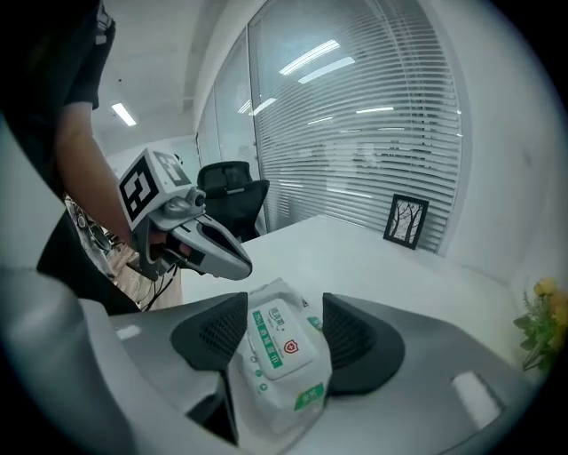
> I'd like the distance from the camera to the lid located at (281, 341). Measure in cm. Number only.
14.4
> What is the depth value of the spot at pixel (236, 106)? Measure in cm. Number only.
99.4
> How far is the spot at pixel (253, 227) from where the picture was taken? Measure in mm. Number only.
1084
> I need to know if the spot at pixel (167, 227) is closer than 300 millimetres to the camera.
Yes.
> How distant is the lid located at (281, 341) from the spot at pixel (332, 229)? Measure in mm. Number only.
448
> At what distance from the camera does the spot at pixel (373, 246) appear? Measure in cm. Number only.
39.2
